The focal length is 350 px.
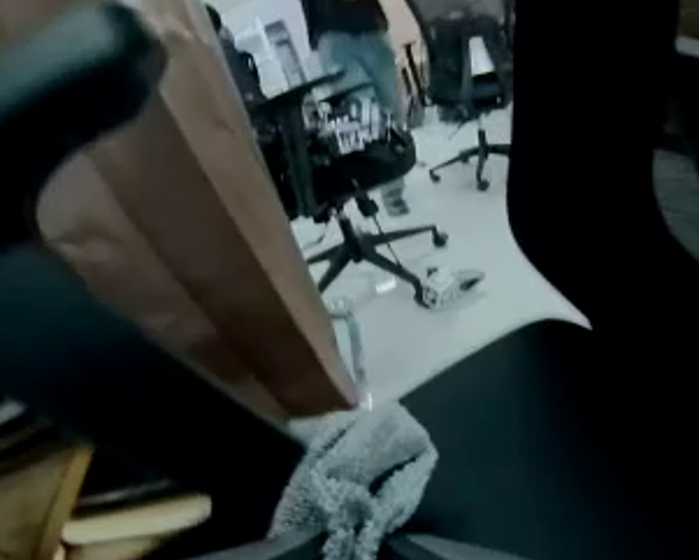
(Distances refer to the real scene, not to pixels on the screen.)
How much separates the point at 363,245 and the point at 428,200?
72.8cm

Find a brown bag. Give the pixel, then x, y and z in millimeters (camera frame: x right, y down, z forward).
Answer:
(170, 156), at (-199, -144, 379)

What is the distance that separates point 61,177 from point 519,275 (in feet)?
4.06

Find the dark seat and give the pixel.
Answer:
(553, 424)

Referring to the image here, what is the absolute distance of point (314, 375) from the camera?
560mm

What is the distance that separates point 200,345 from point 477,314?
83.3 cm

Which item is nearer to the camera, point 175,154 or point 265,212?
point 175,154

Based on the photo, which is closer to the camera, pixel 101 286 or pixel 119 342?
pixel 119 342

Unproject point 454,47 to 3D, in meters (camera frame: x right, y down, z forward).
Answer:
(0.480, -1.141, 1.583)

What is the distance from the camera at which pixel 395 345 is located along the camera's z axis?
1.05 meters

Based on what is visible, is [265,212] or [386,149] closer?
[265,212]

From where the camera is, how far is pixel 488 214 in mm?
1592

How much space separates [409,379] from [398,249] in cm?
76.1

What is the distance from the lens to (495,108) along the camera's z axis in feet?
5.69

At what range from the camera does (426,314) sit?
112.5cm

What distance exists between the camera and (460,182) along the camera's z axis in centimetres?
200.0

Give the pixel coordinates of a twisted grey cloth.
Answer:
(358, 484)

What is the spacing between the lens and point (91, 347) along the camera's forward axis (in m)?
0.12

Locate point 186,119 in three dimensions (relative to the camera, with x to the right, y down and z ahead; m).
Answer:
(-0.185, -0.190, 0.389)

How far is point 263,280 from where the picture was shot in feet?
1.53
